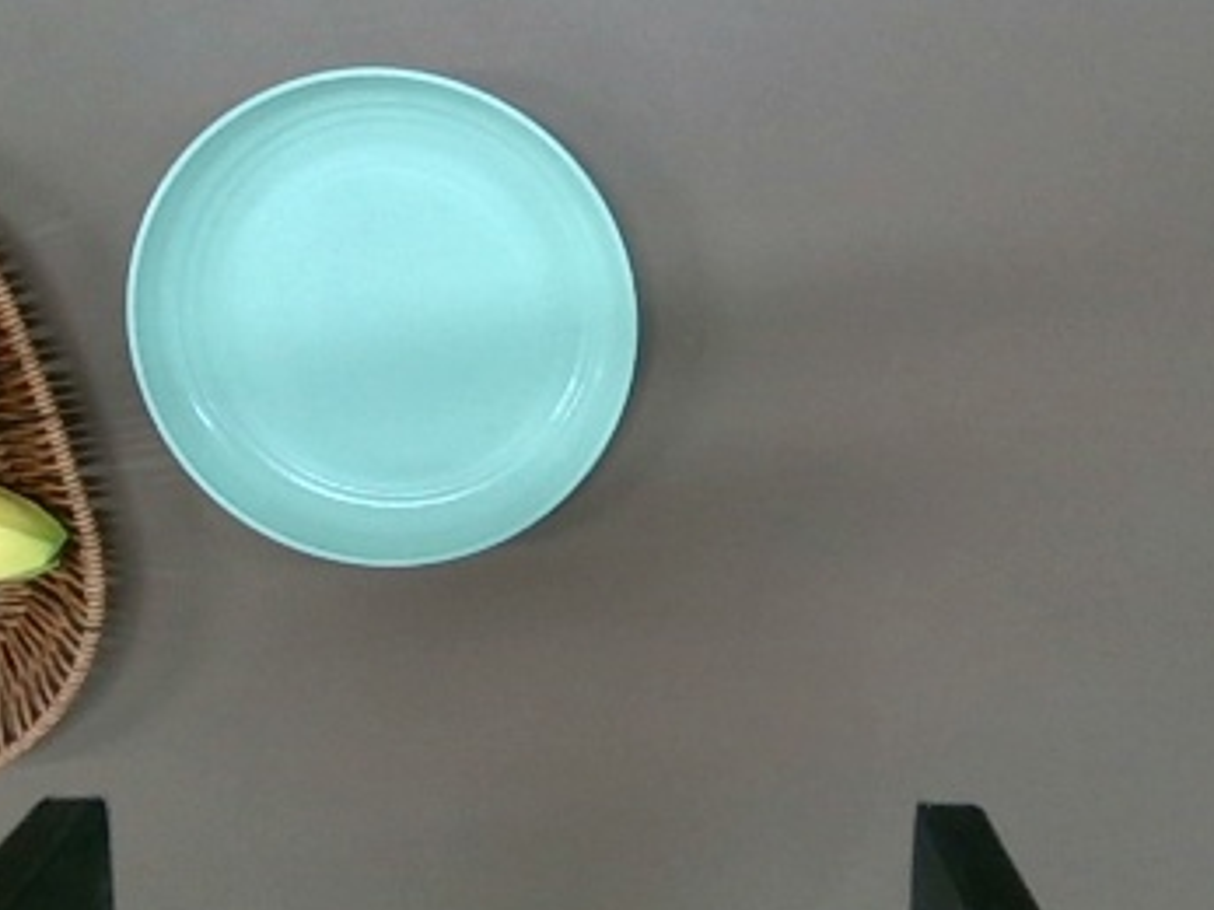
If something struck the round mint-green plate @ (376, 295) on its right as seen in the photo, would the round mint-green plate @ (376, 295) move toward the edge or the middle of the frame?
the edge
If the hand sits mid-frame, which side of it, right or left, has more room to spare because of the round mint-green plate @ (376, 295)?
right
